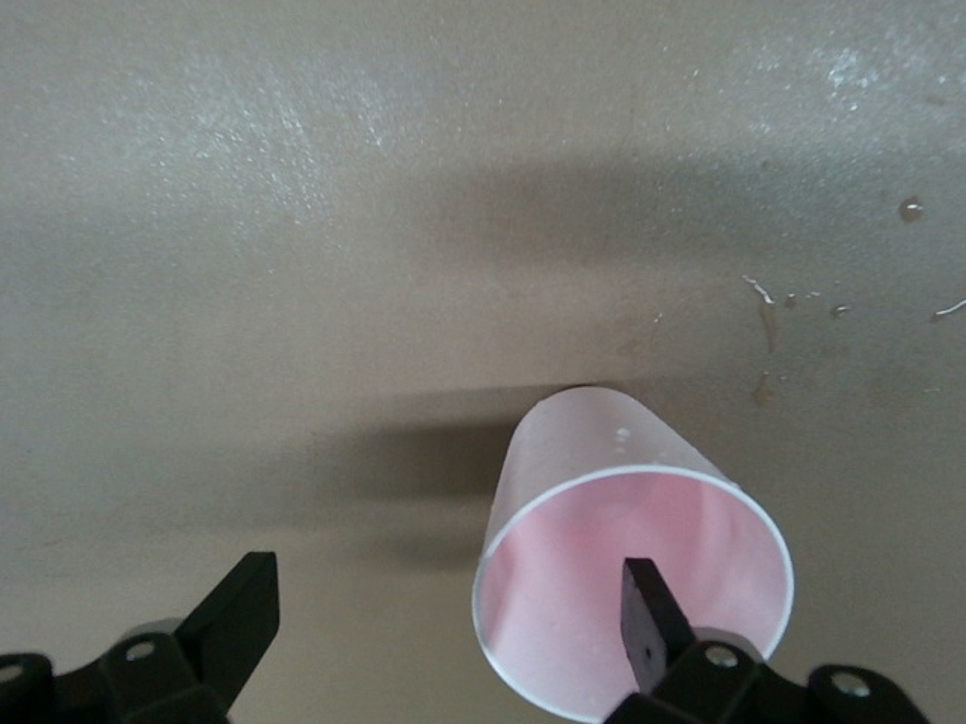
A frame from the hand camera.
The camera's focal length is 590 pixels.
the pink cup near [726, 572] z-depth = 17 centimeters
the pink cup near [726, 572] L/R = right
